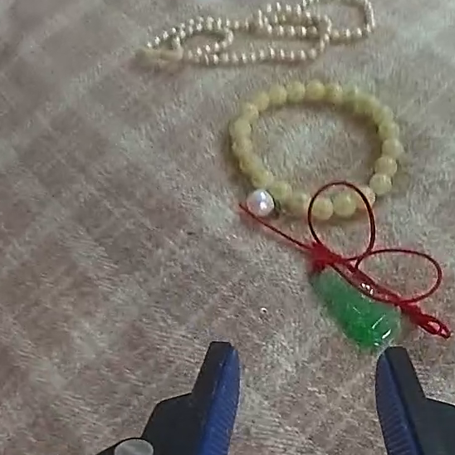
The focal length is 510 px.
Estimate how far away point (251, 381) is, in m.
0.144
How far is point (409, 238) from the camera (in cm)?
16.6
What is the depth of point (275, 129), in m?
0.186
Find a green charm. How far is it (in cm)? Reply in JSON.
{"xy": [368, 321], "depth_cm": 15.2}
